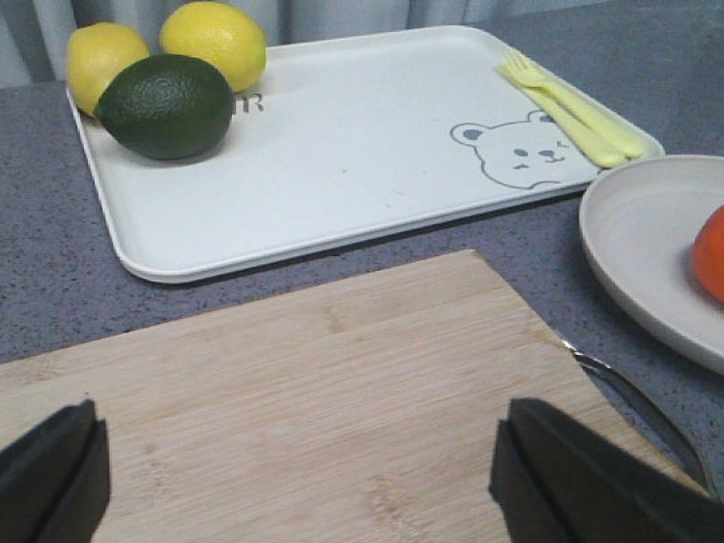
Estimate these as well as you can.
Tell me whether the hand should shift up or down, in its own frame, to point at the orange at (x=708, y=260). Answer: Down.
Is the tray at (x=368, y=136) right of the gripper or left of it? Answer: Right.
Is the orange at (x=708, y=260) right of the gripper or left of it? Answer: Right.
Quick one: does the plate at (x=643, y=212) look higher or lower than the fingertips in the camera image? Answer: Higher.
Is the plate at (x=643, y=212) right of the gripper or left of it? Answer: Right.
